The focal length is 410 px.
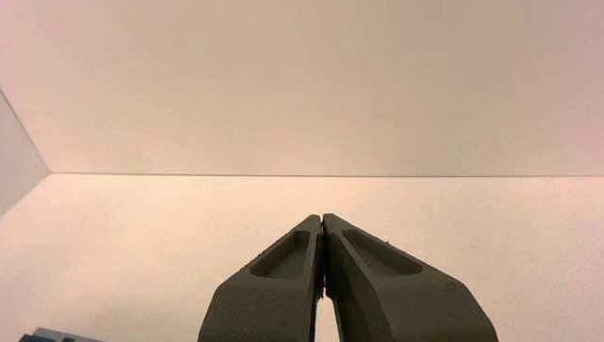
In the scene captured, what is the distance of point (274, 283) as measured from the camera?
0.09m

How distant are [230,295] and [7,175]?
3.162 feet

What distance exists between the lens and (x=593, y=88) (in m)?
0.54

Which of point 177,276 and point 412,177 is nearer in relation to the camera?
point 177,276

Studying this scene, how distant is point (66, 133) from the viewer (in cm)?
84.0

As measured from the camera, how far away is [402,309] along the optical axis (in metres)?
0.08

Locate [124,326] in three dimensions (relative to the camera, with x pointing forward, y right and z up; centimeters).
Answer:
(55.6, -24.4, -21.4)

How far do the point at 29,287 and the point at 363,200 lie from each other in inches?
22.03

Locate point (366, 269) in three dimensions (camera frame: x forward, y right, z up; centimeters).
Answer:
(9.2, 1.4, -2.2)

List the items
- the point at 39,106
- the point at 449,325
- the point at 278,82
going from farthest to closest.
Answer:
the point at 39,106 → the point at 278,82 → the point at 449,325

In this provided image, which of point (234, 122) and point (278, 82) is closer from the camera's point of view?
point (278, 82)

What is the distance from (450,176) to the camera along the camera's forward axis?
0.68 metres

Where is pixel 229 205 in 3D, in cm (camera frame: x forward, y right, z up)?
(72.7, -13.1, -6.1)

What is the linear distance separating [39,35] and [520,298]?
854 mm

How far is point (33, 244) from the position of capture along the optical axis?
2.406 ft

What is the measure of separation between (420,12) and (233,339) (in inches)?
21.61

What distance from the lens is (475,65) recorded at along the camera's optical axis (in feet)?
1.84

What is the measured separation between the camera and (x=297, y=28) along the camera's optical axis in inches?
23.05

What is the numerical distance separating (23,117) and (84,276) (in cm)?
42.4

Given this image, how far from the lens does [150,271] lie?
24.73 inches

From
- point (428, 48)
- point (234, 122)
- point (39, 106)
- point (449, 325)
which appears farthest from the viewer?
point (39, 106)

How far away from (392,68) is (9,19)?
0.67 m

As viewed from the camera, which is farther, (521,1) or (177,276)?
(177,276)
